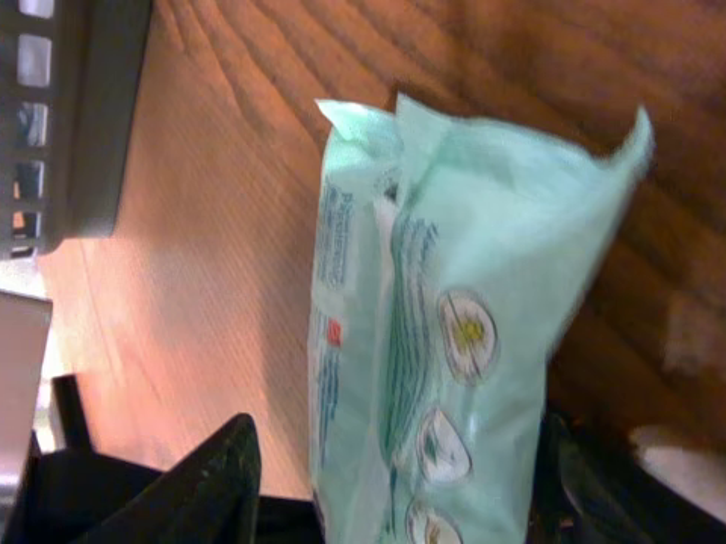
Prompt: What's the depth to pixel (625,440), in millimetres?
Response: ~82 millimetres

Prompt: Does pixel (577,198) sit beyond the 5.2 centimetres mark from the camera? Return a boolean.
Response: true

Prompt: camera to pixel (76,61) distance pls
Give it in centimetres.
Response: ~26.5 centimetres

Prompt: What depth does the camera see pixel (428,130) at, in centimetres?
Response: ~10.6 centimetres

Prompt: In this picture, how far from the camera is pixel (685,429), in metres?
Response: ~0.075 metres

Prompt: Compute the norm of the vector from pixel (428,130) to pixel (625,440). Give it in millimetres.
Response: ~72 millimetres

